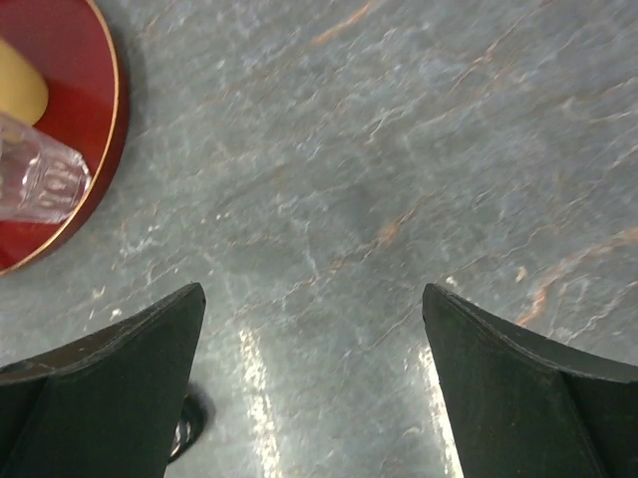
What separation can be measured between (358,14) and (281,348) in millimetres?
272

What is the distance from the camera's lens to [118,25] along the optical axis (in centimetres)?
35.1

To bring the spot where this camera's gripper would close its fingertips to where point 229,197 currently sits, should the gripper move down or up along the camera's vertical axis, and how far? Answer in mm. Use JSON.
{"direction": "up", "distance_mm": 55}

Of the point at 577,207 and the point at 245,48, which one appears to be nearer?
the point at 577,207

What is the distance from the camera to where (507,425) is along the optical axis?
84 millimetres

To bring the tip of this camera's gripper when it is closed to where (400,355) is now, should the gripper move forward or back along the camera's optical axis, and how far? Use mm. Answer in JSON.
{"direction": "forward", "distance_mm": 129}

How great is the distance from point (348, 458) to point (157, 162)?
277 millimetres

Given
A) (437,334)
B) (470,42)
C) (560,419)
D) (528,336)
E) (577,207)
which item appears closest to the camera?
(560,419)

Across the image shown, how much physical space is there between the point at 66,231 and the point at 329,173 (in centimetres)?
21.8

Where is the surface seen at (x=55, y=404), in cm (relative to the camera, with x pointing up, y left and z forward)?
(-2.8, 4.4, 6.5)

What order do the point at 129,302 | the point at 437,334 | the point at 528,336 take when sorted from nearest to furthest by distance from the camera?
1. the point at 528,336
2. the point at 437,334
3. the point at 129,302

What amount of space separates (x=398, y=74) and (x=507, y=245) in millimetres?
154

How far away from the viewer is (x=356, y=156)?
300mm

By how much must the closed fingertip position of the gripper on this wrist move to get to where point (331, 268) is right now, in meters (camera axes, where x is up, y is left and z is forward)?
(-0.001, -0.013, 0.144)

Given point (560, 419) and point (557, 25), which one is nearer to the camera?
point (560, 419)

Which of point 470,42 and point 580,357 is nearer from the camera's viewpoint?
point 580,357

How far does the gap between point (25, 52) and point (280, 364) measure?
0.370 meters

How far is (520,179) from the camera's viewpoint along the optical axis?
10.93 inches

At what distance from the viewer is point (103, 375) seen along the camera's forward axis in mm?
79

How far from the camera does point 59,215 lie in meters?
0.319

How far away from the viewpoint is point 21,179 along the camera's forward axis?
0.266m

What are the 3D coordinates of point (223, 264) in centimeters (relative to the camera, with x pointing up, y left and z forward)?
(-2.0, 7.4, 30.8)

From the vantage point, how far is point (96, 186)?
31.1 cm

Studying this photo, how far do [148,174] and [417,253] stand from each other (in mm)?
230

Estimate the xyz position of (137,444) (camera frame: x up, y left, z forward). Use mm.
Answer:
(-50, 44, 94)

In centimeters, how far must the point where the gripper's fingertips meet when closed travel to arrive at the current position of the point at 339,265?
14.5

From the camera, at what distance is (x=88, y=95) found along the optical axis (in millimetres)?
340
